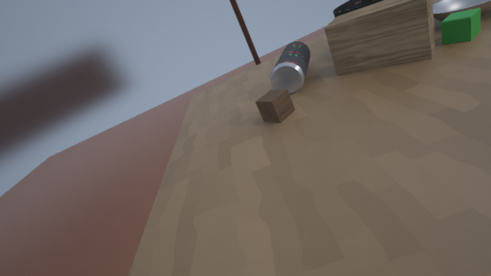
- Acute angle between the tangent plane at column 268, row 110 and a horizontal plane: 90°
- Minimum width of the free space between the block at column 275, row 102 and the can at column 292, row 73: 40 millimeters
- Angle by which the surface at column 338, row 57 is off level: 90°
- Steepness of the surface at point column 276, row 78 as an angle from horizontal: 89°
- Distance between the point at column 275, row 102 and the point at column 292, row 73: 82 millimeters
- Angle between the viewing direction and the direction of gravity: 64°
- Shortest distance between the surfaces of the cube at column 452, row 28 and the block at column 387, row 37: 8 millimeters
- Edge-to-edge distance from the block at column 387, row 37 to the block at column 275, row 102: 100 millimeters
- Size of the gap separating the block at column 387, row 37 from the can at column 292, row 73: 43 millimeters
